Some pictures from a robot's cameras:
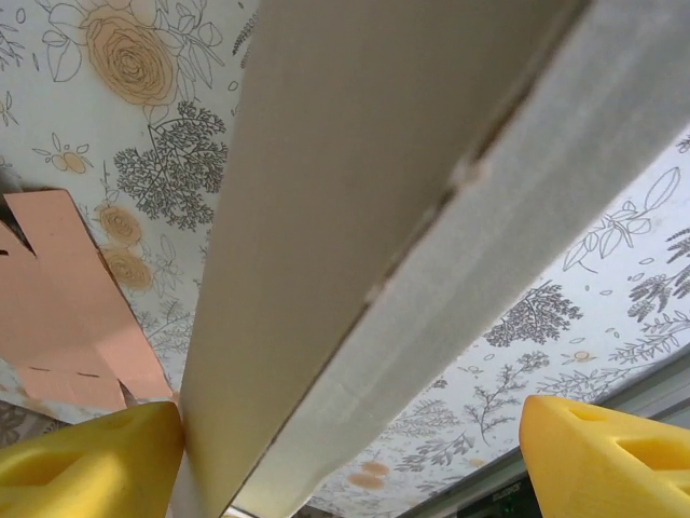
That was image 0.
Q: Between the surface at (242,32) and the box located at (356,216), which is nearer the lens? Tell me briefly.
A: The box located at (356,216), I think.
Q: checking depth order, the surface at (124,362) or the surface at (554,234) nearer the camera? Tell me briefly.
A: That's the surface at (554,234).
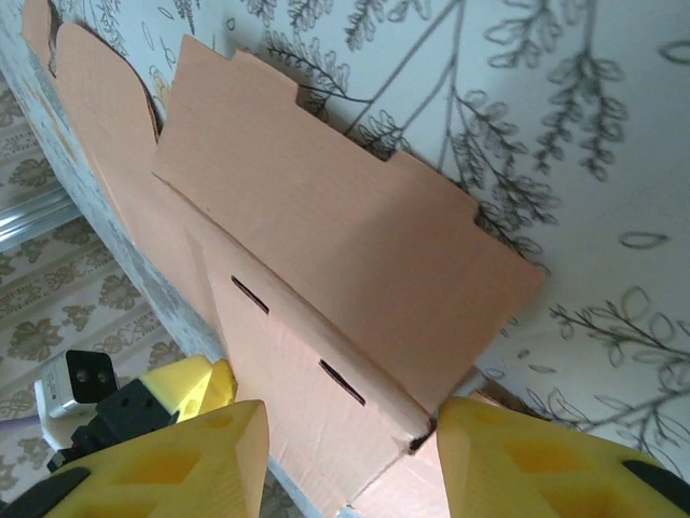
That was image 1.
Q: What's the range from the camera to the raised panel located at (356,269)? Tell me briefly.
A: 9.6 cm, roughly.
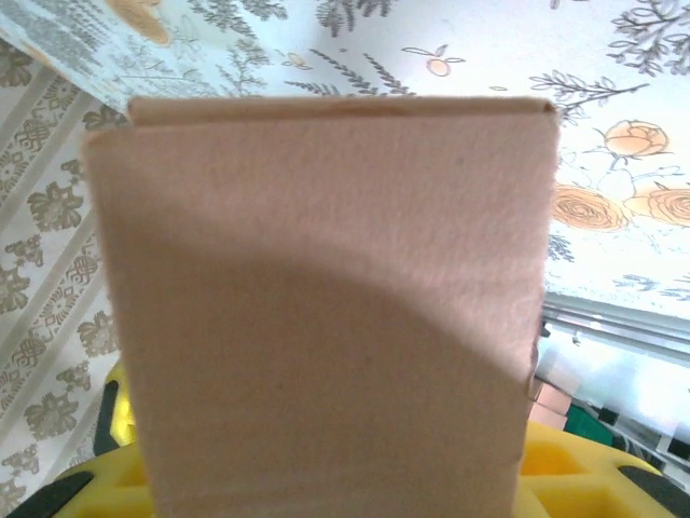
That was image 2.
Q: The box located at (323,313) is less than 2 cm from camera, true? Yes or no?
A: no
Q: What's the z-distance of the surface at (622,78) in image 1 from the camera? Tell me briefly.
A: It's roughly 5.0 cm from the lens.
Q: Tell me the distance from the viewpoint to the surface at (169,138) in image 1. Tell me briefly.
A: I'd say 12.5 cm.
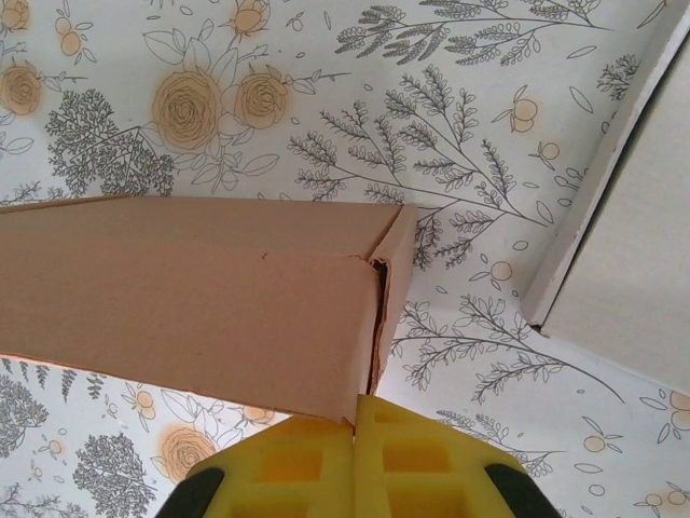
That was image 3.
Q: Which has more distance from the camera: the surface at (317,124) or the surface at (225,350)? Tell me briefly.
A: The surface at (317,124), by depth.
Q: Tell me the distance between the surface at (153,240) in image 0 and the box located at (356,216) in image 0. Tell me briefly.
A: About 23.6 cm.
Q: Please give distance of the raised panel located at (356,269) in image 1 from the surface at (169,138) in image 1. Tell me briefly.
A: Best guess: 7.3 cm.
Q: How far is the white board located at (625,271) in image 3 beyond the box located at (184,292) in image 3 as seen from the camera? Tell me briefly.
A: The white board located at (625,271) in image 3 is 5.6 cm farther back.
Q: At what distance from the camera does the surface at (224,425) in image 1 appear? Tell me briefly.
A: Roughly 7.8 cm.
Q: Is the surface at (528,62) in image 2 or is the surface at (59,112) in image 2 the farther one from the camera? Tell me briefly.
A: Looks like the surface at (59,112) in image 2.
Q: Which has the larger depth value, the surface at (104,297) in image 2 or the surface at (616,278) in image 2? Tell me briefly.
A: The surface at (104,297) in image 2 is deeper.
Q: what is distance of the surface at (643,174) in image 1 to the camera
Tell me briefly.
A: 5.3 cm.
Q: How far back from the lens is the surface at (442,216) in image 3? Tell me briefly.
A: The depth is 19.2 cm.
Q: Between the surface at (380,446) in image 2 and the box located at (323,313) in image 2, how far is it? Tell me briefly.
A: The distance is about 1.9 cm.
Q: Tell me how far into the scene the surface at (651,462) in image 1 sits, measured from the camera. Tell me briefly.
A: Roughly 6.3 cm from the viewpoint.
